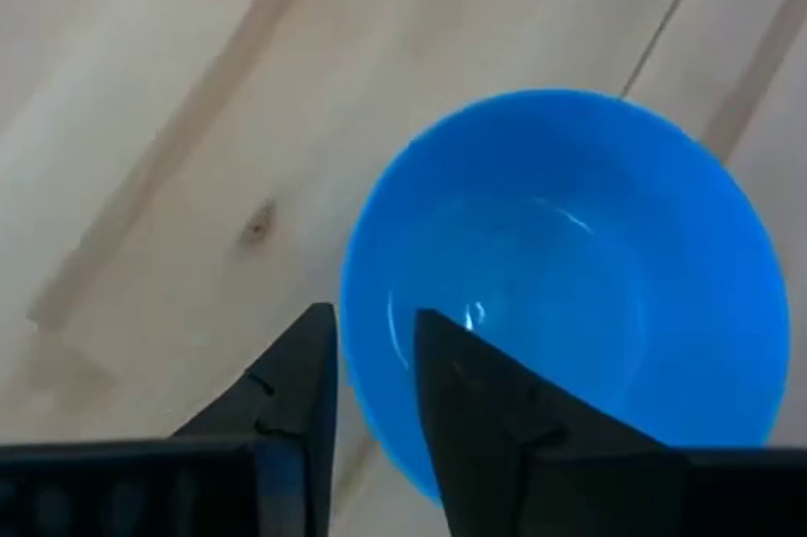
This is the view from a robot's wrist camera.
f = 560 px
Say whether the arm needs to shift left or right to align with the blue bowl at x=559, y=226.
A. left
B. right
B
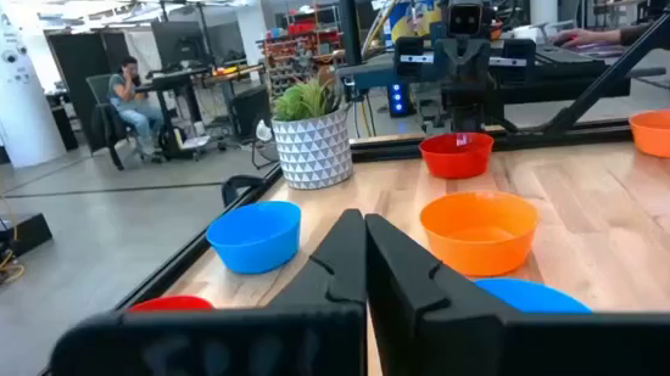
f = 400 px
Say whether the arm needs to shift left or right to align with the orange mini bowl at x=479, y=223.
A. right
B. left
A
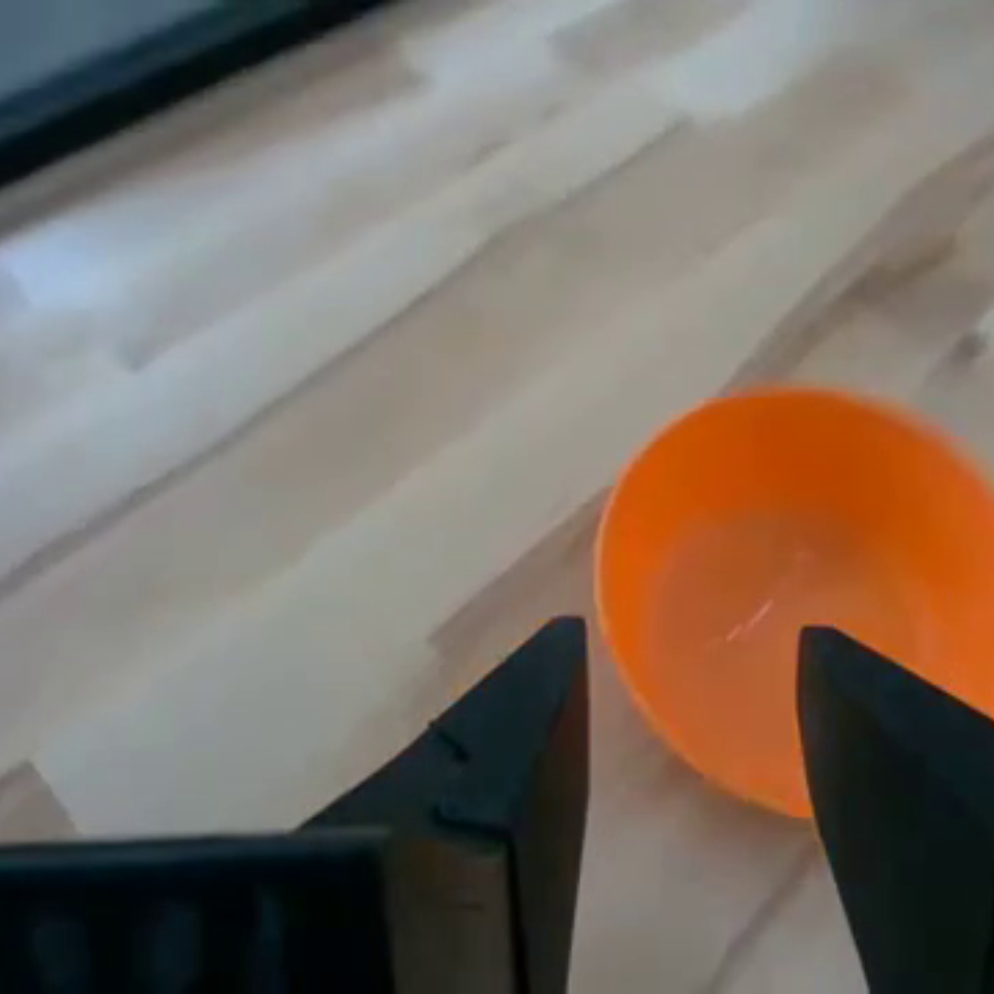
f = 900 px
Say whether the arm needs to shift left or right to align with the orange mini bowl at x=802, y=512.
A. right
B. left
A
